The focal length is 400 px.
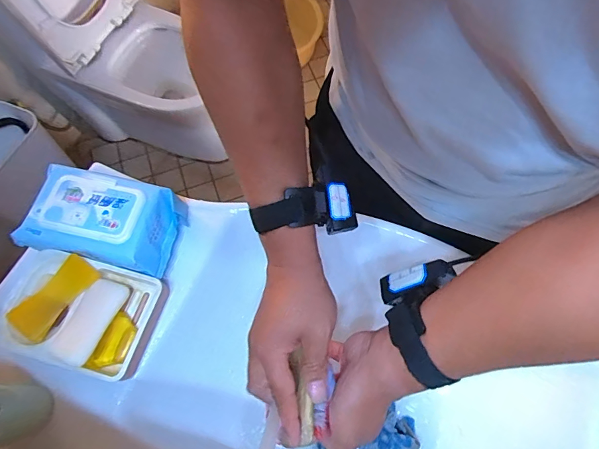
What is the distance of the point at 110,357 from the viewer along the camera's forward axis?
515 mm

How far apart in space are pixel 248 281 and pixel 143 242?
0.583 ft

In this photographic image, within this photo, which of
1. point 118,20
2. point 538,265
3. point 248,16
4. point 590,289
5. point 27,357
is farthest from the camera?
point 118,20

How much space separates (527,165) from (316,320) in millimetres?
214

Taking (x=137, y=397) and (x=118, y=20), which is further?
(x=118, y=20)

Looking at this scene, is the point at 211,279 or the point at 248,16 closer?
the point at 248,16

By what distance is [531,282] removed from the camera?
26.3 cm

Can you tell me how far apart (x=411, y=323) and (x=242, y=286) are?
1.157ft

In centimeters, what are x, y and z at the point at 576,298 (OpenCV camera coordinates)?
(16.9, 4.5, 23.2)

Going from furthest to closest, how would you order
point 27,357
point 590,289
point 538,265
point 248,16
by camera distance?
1. point 27,357
2. point 248,16
3. point 538,265
4. point 590,289

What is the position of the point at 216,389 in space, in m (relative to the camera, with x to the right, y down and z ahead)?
(-0.117, 0.235, 0.589)

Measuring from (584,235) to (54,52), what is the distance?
53.13 inches

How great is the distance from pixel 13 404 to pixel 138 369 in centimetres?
13.0

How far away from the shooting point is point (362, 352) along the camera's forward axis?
0.376m

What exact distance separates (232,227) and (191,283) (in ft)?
0.323

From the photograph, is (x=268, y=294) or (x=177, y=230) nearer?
(x=268, y=294)

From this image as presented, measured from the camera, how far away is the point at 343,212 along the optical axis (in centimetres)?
40.0

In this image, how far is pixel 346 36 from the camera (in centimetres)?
32.9

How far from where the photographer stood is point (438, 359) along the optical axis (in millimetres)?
311

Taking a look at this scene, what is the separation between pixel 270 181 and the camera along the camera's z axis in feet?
1.206

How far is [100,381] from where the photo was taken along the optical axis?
508 mm

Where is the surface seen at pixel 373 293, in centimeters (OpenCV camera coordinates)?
(11.6, 10.8, 61.9)

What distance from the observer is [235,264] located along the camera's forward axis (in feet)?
2.040
